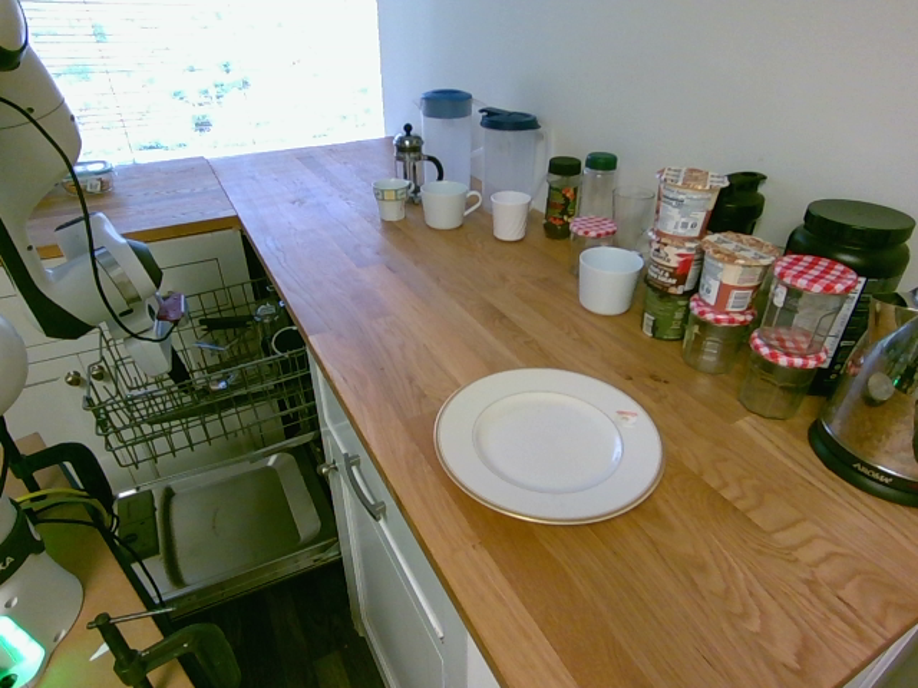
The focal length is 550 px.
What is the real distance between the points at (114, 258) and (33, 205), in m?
0.15
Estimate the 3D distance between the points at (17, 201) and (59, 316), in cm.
16.8
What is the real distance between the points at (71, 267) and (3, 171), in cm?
16.3
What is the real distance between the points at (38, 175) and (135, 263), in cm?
18.4
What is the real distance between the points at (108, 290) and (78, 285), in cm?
3.6
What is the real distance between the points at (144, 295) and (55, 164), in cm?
23.8
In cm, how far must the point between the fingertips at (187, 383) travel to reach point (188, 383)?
1.2
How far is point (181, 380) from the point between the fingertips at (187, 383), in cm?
2.1
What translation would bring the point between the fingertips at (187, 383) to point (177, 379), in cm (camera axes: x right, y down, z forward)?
-0.6, -1.0, -2.6
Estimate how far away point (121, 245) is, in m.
0.81
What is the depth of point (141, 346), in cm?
88.6
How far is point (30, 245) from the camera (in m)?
0.68
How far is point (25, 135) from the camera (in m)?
0.61
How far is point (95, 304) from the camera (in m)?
0.77
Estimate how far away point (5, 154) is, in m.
0.64
